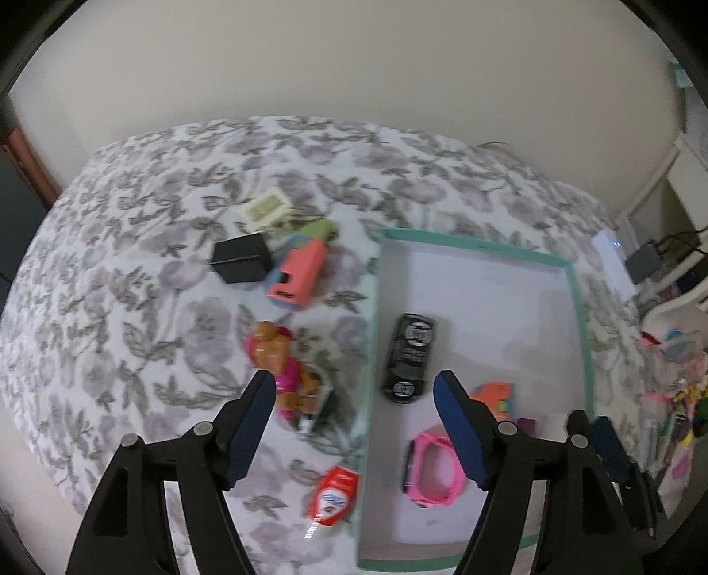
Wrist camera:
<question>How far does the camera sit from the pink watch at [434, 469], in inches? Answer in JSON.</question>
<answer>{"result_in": 7}</answer>
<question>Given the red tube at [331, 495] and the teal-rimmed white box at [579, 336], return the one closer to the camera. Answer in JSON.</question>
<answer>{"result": "red tube"}</answer>
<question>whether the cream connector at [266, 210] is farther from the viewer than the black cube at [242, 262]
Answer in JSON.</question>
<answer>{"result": true}</answer>
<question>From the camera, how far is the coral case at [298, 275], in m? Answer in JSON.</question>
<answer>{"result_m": 0.24}</answer>
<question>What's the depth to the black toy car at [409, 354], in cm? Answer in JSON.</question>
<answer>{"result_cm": 20}</answer>
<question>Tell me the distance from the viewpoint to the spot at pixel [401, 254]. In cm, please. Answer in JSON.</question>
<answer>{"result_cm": 27}</answer>
